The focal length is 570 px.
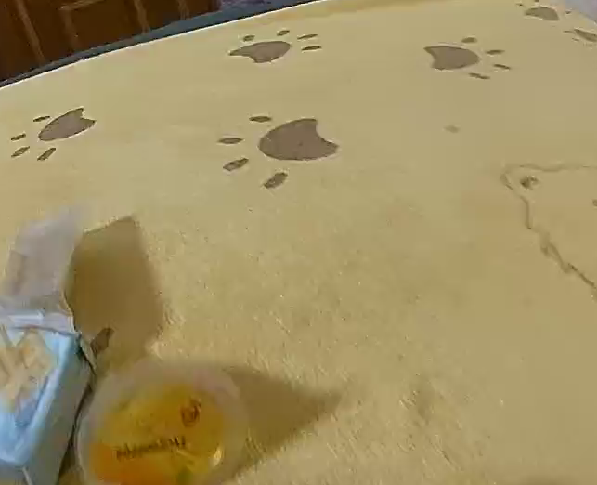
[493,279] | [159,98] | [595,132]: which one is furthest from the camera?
[159,98]

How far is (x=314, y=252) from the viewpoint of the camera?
0.223m

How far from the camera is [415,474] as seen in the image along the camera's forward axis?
14.7 cm

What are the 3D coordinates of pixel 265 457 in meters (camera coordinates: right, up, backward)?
(-0.009, -0.062, -0.156)

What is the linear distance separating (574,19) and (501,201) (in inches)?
11.33

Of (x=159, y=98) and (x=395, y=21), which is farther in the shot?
(x=395, y=21)

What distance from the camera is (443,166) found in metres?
0.259

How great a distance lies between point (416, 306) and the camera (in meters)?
0.195

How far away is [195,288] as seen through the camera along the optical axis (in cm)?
21.4

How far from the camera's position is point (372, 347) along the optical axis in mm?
183

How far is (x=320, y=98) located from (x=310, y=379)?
0.195 metres

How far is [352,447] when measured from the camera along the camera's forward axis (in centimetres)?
15.6

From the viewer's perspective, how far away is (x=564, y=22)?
0.409 metres

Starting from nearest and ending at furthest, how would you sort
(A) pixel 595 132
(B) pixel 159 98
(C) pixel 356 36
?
(A) pixel 595 132
(B) pixel 159 98
(C) pixel 356 36

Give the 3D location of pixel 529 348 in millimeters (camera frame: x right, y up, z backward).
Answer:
(77, -32, -176)

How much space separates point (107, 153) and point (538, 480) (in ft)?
0.886

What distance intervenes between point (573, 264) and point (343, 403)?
0.355ft

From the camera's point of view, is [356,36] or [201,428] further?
[356,36]

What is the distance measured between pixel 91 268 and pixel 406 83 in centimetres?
21.0

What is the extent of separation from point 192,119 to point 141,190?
0.072m

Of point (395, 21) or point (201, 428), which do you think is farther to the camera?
point (395, 21)

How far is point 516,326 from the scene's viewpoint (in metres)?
0.183

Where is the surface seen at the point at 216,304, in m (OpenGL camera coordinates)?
(-0.030, -0.022, -0.207)
